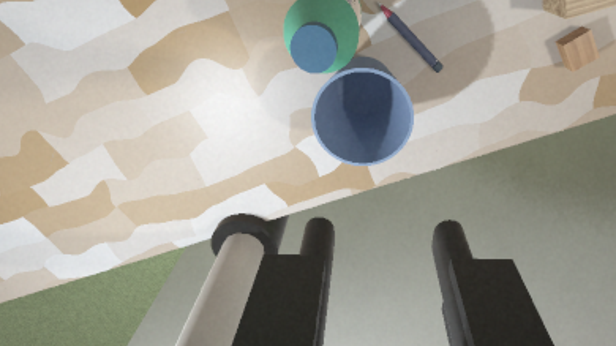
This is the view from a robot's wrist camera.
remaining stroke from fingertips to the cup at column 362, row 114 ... 28.4 cm
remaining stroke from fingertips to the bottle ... 12.5 cm
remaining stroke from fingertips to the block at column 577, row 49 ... 26.7 cm
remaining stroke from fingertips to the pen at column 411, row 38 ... 27.8 cm
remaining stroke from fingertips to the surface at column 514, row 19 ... 28.7 cm
